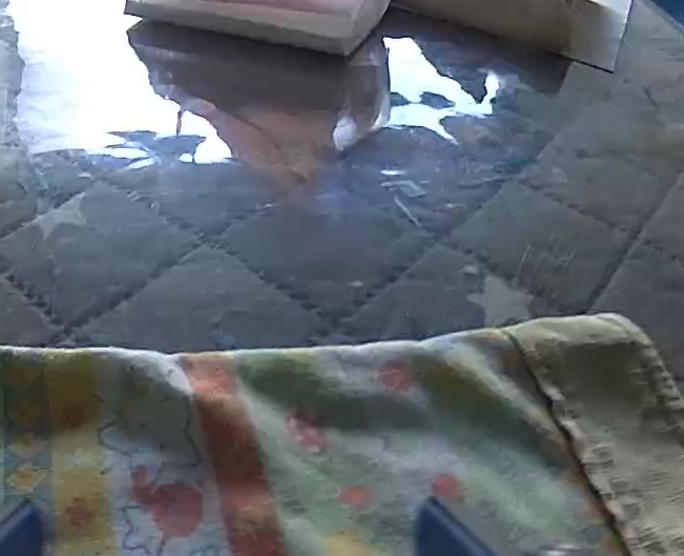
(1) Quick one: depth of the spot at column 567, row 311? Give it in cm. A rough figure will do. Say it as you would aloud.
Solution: Twenty-three centimetres
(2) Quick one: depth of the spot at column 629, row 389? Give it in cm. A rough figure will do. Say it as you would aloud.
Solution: Twenty centimetres
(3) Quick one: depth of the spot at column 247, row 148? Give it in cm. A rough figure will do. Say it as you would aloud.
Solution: Twenty-nine centimetres
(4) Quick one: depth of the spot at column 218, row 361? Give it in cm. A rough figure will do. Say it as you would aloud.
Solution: Nineteen centimetres
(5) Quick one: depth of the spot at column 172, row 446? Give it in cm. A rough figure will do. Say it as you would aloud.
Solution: Seventeen centimetres
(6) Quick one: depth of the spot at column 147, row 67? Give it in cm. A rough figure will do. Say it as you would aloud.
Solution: Thirty-four centimetres
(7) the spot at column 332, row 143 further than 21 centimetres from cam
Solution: Yep
